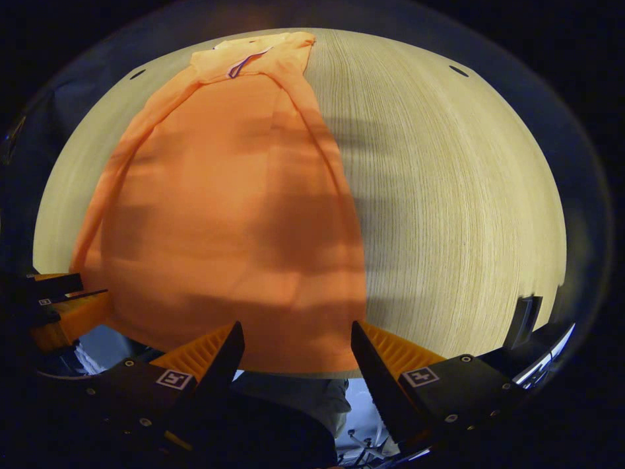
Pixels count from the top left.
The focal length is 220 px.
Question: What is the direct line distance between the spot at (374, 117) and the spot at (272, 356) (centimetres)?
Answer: 25.9 cm

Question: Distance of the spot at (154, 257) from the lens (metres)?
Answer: 0.142 m

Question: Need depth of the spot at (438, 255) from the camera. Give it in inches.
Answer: 5.8 in

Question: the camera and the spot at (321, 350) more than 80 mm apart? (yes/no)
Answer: yes

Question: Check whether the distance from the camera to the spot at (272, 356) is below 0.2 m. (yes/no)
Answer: yes

